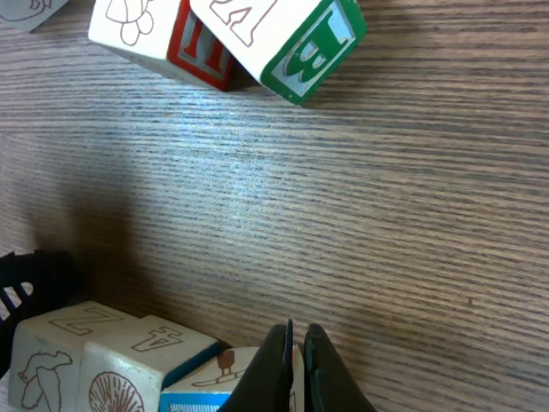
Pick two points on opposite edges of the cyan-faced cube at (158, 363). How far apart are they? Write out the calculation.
Actual span ≈ 3.4 cm
Edges: (81, 363), (201, 363)
Span in pixels = 201 - 81 = 120 px
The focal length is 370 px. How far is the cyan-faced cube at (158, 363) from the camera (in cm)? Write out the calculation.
Distance = focal length * actual span / span in pixels = 370 * 3.4 / 120 = 10.5 cm
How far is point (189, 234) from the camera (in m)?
0.132
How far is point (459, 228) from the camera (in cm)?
10.1
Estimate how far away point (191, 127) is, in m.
0.131
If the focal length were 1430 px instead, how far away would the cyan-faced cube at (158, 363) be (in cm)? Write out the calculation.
Distance = focal length * actual span / span in pixels = 1430 * 3.4 / 120 = 40.5 cm
